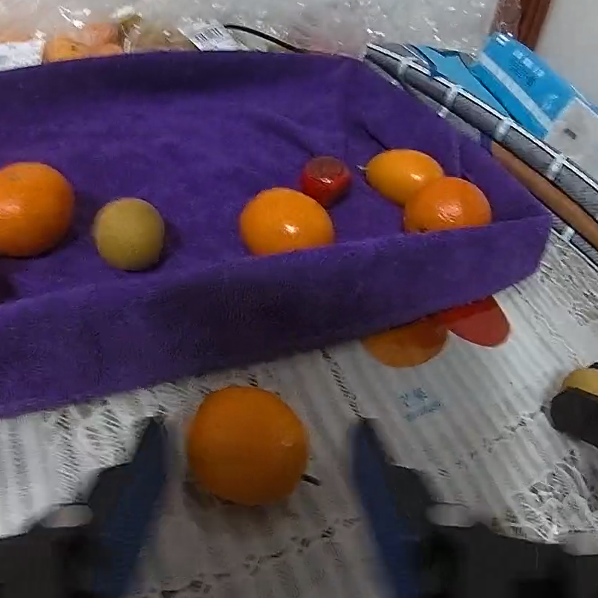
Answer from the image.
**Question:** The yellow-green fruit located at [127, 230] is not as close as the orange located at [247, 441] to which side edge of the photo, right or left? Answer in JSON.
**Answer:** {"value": "right"}

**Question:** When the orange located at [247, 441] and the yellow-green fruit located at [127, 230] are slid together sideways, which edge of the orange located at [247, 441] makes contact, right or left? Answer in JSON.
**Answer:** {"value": "left"}

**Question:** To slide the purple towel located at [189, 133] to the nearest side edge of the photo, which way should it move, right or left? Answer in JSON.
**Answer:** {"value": "left"}

